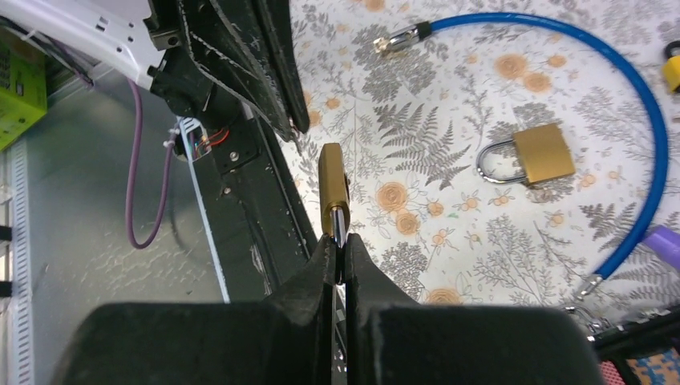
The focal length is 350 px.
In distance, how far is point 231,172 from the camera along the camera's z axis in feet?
1.736

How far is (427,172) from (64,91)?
0.759 m

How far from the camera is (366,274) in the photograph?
0.310 feet

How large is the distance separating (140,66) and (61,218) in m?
0.373

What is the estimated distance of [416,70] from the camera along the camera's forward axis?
1.637ft

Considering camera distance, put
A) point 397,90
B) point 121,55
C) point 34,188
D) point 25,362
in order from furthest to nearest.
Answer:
point 34,188 > point 25,362 > point 397,90 > point 121,55

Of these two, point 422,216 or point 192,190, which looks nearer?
point 422,216

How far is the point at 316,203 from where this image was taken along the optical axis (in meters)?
0.479

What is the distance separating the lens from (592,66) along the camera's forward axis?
43.2 centimetres

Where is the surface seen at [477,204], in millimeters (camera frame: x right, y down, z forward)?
(163, 9, 421)

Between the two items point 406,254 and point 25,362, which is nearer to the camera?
point 406,254

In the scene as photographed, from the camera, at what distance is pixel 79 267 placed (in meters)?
0.560

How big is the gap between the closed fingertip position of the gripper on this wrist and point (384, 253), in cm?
29.4

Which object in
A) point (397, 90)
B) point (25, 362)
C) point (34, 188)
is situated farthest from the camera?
point (34, 188)

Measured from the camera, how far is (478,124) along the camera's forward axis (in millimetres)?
451

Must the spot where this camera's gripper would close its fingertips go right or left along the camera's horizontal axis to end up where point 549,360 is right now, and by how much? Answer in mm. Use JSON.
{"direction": "right", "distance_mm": 19}

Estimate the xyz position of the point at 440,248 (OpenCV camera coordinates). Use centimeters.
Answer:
(11.7, 6.2, 41.8)

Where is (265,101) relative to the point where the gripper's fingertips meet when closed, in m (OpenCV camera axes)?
(-0.043, -0.072, 0.046)

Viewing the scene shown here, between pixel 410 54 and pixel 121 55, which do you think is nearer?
pixel 121 55

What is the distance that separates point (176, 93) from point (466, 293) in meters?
0.434

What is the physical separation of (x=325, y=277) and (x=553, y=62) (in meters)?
0.492

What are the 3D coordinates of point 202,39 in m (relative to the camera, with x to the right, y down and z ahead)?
(-0.078, -0.087, 0.191)

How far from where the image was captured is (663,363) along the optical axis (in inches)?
11.60

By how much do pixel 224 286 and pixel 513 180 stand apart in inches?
15.81

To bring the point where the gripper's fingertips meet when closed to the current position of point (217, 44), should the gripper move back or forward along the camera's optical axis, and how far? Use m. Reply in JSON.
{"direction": "forward", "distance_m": 0.042}

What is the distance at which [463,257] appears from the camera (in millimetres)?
408

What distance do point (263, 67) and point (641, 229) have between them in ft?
1.342
